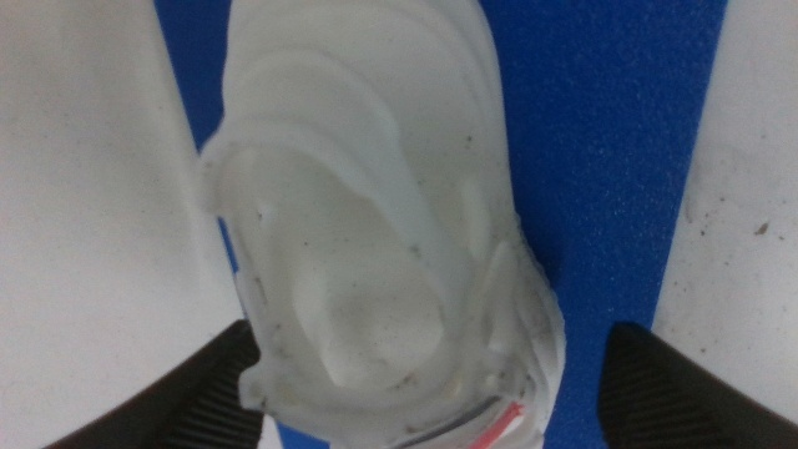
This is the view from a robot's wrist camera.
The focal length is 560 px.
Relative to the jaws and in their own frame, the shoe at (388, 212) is 0.8cm left, 3.6cm up and 0.4cm forward.
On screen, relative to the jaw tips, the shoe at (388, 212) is higher.
